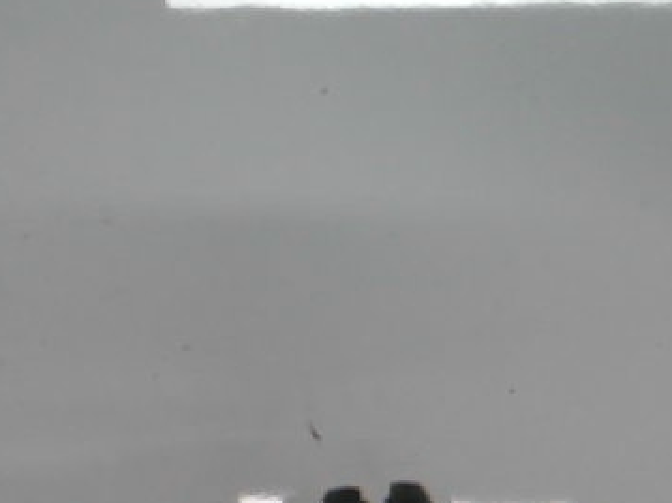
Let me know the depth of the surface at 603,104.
0.195 m.

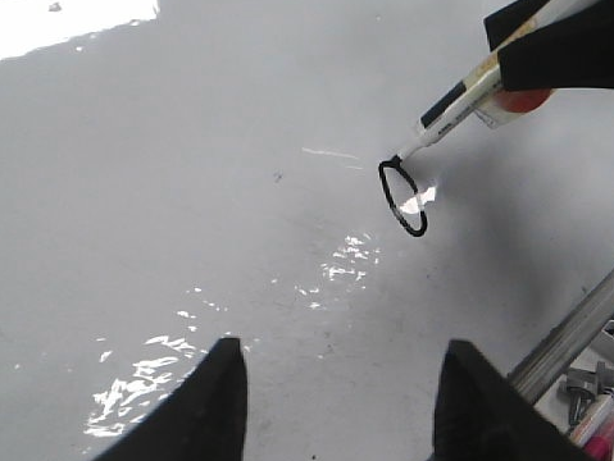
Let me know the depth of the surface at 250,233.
0.268 m.

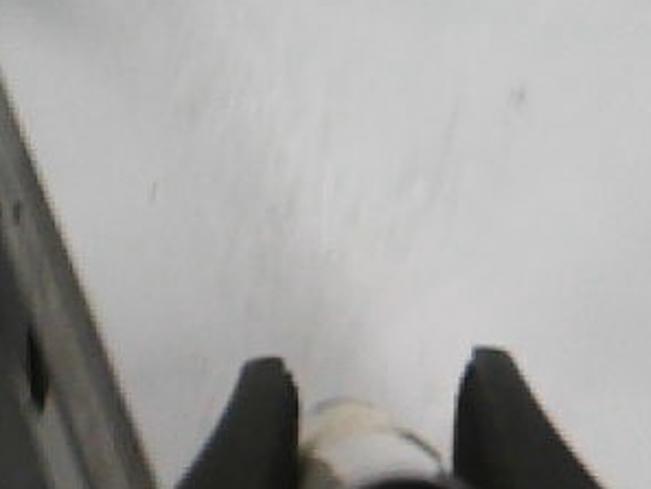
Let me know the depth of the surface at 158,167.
0.342 m.

